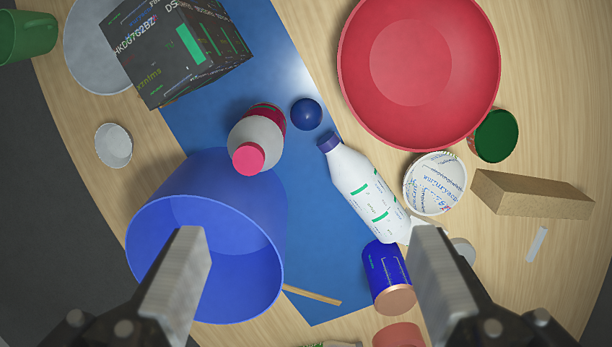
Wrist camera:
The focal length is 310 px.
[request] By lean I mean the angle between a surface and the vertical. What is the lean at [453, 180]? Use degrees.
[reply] 31°
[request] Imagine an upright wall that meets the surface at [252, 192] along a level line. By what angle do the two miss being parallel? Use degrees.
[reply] 0°
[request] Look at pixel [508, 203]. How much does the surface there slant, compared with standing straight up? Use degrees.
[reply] 90°
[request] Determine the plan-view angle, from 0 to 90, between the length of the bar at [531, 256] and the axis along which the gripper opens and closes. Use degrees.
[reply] 83°
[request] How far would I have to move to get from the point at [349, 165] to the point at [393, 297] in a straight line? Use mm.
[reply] 192 mm
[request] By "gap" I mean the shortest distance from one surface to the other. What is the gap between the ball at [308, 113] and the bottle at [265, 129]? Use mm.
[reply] 7 mm
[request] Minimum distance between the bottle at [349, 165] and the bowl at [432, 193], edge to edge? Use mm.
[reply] 10 mm
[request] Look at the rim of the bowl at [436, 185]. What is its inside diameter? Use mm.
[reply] 94 mm
